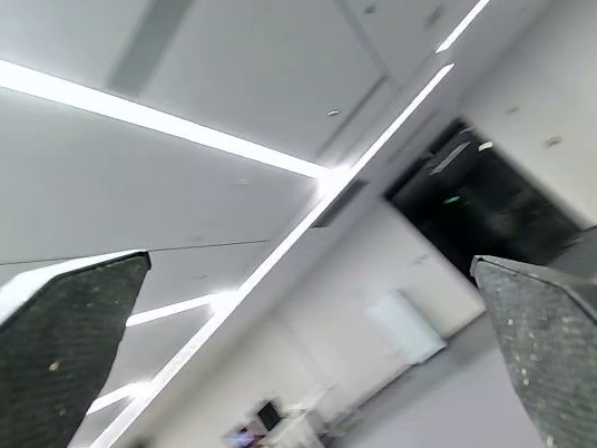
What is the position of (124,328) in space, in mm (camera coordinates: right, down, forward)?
(-42, 25, 83)

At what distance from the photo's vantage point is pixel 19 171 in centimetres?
160.8

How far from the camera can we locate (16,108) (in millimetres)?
1433

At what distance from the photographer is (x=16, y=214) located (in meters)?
1.737

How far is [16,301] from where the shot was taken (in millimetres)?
57

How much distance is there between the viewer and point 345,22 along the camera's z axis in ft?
7.180

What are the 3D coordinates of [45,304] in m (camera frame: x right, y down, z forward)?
(-0.043, 0.014, 0.060)

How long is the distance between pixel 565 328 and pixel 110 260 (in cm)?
9.5

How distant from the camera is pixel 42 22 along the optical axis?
1281 mm

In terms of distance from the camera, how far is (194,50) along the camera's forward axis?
5.591 feet

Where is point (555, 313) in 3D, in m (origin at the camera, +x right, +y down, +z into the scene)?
(0.048, 0.017, 0.060)

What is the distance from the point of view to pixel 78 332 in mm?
67

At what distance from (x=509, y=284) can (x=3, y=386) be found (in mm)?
96

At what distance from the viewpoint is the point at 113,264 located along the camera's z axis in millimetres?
80

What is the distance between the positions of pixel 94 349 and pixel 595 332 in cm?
9.3
